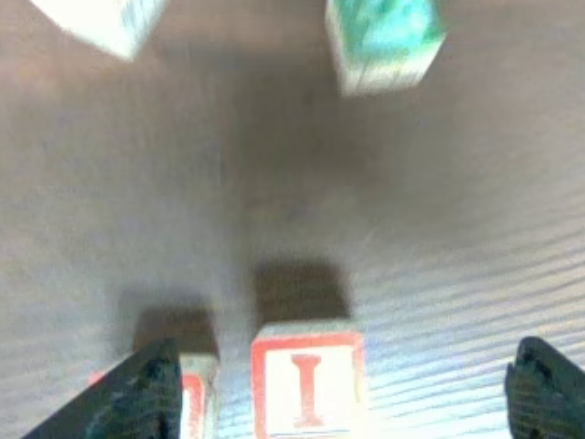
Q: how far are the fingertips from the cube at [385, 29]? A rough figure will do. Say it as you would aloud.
One hundred ten millimetres
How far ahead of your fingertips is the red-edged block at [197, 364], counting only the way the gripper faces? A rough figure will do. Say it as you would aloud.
Sixty-one millimetres
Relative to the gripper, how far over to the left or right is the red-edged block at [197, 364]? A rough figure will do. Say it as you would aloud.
Left: forty-two millimetres
